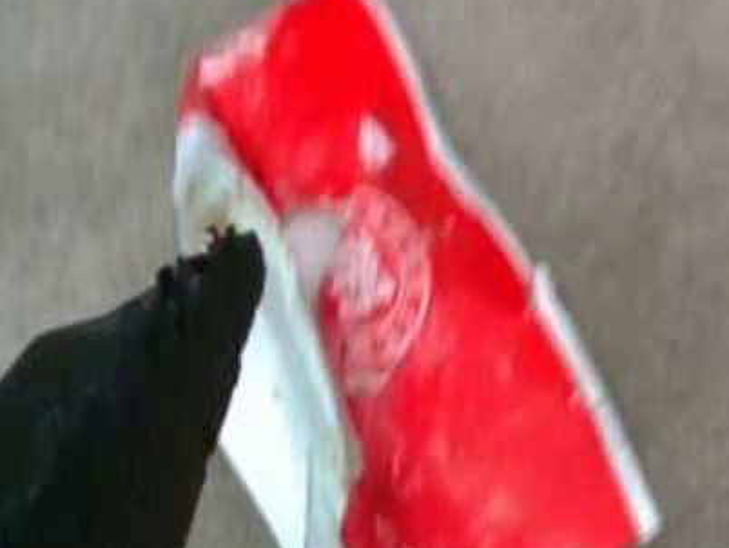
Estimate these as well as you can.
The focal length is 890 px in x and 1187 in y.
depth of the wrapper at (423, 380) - 24.4 centimeters
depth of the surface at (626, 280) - 27.4 centimeters
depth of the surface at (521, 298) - 25.2 centimeters
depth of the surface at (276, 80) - 27.8 centimeters
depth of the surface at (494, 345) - 24.8 centimeters
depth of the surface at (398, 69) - 27.9 centimeters
